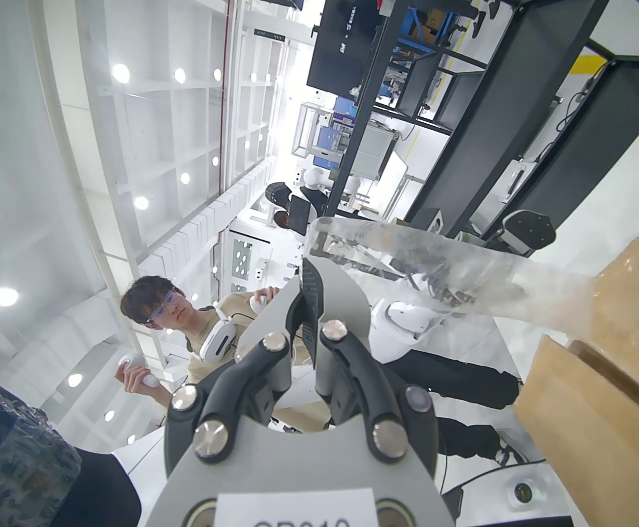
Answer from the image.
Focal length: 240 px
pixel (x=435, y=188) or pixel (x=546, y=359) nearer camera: pixel (x=546, y=359)
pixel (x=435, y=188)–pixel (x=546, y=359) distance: 65.2 centimeters
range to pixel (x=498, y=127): 54.7 centimeters
